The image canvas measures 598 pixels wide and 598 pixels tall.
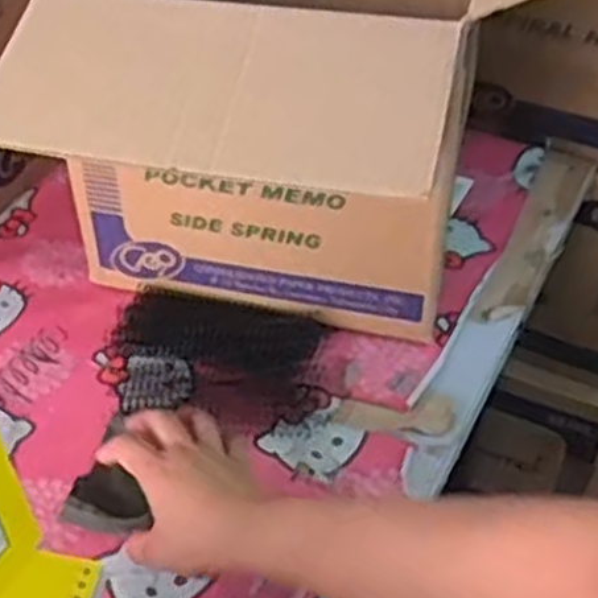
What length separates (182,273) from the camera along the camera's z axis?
2.717 ft

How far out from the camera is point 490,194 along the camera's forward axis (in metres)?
0.965

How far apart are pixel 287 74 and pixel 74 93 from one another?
0.139 meters

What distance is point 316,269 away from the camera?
790 mm

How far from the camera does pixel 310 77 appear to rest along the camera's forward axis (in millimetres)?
608

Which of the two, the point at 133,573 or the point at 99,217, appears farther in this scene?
the point at 99,217

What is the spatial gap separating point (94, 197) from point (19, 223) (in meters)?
0.175

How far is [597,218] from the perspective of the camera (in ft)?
3.444

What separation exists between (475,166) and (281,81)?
1.398ft

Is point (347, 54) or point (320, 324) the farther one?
point (320, 324)

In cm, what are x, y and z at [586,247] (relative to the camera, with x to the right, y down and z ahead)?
(30.3, -5.7, 107.8)

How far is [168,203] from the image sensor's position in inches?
30.69

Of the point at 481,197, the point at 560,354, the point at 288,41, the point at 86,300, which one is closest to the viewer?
the point at 288,41

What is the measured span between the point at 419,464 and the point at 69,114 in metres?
0.353

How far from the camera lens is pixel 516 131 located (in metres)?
1.022

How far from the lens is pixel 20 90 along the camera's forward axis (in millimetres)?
616

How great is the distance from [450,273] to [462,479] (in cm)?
50.2

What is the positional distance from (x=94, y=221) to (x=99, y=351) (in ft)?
0.363

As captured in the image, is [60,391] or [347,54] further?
[60,391]

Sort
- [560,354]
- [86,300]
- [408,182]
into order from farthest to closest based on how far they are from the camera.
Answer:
[560,354] → [86,300] → [408,182]

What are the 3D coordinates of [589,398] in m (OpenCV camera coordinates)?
(0.332, 0.111, 1.189)

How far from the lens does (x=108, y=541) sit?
26.72 inches

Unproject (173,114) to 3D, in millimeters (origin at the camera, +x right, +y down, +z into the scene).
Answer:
(-80, -118, 613)
